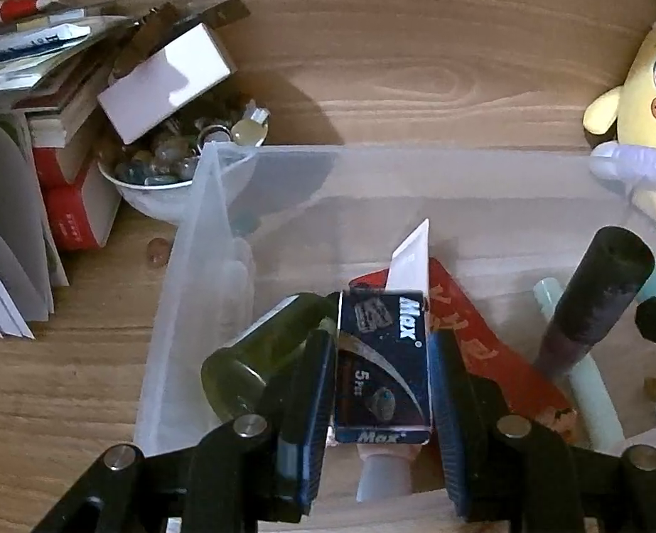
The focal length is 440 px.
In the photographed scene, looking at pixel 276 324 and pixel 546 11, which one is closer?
pixel 276 324

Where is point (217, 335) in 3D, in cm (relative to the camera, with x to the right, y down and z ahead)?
(-4.6, 2.8, 17.5)

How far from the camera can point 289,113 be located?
0.31m

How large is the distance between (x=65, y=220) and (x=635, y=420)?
12.92 inches

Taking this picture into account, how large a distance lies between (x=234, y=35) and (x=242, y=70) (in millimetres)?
26

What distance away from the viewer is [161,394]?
4.31 inches

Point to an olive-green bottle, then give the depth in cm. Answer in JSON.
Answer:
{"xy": [262, 350], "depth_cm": 14.6}

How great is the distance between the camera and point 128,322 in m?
0.22

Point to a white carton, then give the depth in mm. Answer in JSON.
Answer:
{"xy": [168, 82], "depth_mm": 209}

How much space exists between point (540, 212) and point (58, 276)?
290 mm

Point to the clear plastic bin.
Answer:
(270, 171)

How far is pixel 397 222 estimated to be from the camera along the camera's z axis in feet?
0.76

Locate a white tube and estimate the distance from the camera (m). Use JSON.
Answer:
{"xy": [409, 258], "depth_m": 0.215}

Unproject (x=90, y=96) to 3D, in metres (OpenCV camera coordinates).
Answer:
(-0.137, -0.091, 0.206)

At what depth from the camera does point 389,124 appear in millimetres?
325

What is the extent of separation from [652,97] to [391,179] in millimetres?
225

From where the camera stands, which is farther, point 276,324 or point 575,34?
point 575,34

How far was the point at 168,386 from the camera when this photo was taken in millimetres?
114

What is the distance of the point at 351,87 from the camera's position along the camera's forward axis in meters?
0.30

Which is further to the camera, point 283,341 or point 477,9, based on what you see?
point 477,9

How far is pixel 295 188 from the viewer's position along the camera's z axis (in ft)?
0.69
